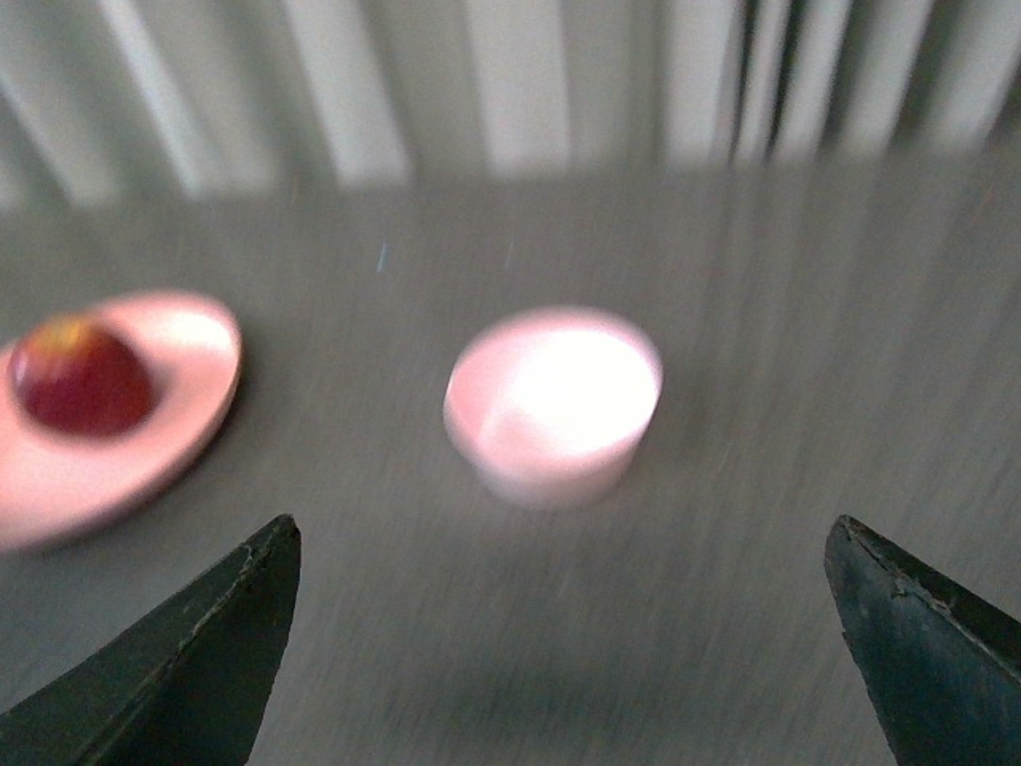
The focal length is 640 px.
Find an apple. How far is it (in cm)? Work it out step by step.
Position in the image: (80, 379)
Edge pixels: (39, 421), (121, 339)
Size in pixels = √((121 - 39)² + (421 - 339)²) = 116 px
Actual size ≈ 6.9 cm
Distance = focal length × actual size / size in pixels = 640 × 6.9 / 116 = 38.1 cm
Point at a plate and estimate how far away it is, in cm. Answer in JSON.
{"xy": [66, 485], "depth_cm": 39.4}
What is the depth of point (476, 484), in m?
0.369
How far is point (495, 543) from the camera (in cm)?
33.8
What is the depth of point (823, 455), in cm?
35.7
